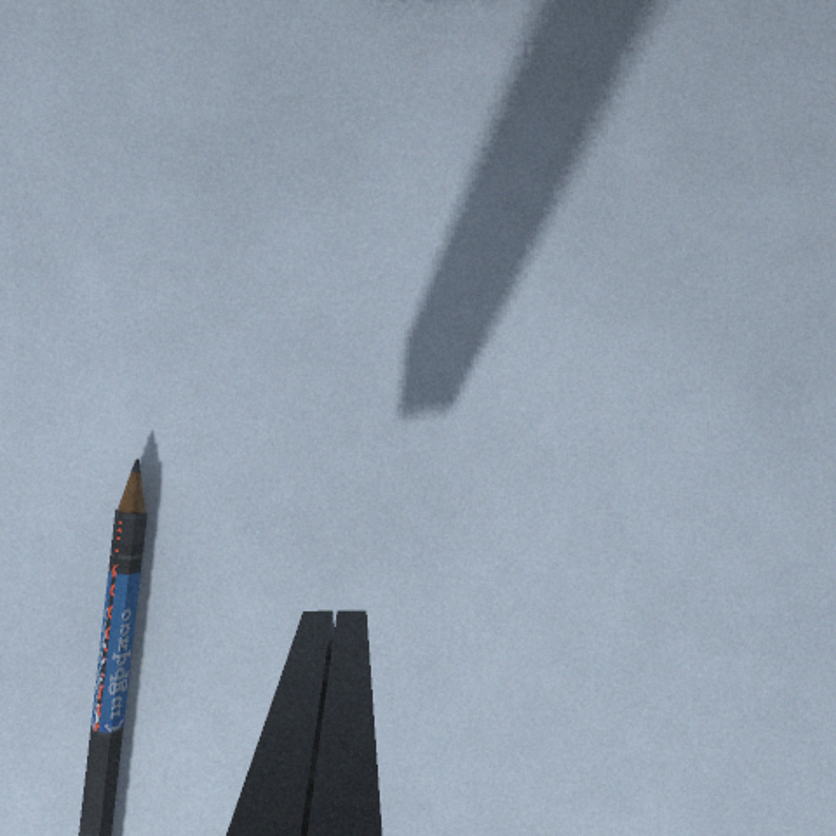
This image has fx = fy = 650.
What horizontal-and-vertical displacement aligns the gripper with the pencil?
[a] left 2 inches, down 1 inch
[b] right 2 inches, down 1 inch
a
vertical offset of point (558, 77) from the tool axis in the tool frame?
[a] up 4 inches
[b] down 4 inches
a
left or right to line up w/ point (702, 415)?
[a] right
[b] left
a
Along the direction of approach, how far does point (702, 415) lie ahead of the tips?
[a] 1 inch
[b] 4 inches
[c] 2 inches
c
